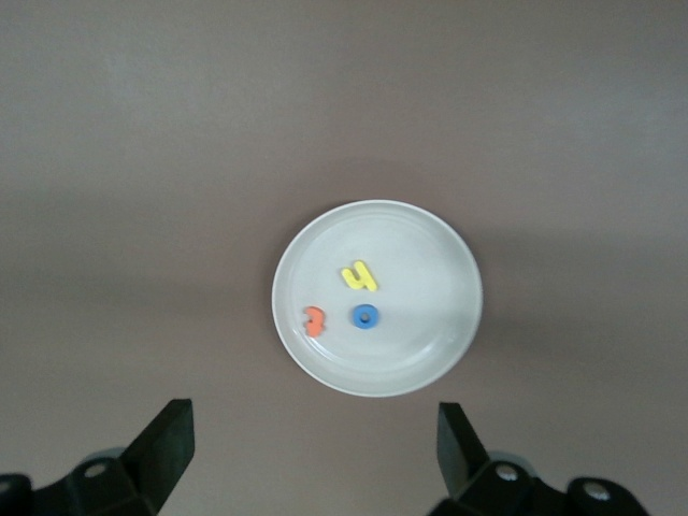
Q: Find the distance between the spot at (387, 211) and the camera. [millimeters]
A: ~386 millimeters
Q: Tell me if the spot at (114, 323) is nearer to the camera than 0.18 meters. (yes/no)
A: no
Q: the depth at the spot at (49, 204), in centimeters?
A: ~40.7 centimeters
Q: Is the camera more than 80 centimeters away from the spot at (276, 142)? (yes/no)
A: no
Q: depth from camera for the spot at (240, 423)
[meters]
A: ~0.454 meters
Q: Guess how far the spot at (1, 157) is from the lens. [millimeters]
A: ~397 millimeters
